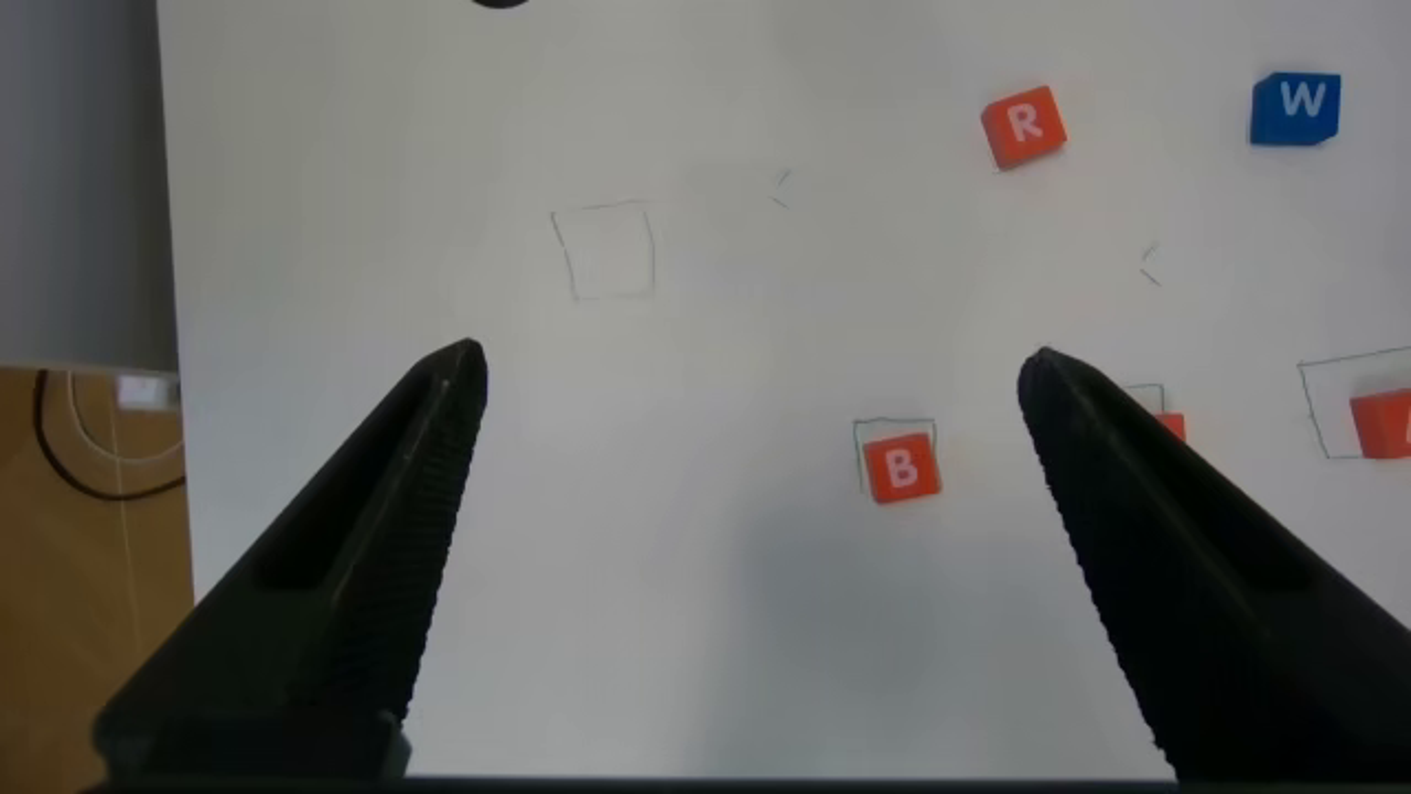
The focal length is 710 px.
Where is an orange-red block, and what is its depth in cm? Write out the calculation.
Pixel: (1379, 409)
Edges: (1381, 393), (1381, 457)
Size in pixels = 457 - 393 = 64 px
Physical size ≈ 3.0 cm
Distance = focal length * physical size / size in pixels = 710 * 3.0 / 64 = 33.3 cm
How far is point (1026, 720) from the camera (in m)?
0.343
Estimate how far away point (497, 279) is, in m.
0.373
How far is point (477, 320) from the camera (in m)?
0.373
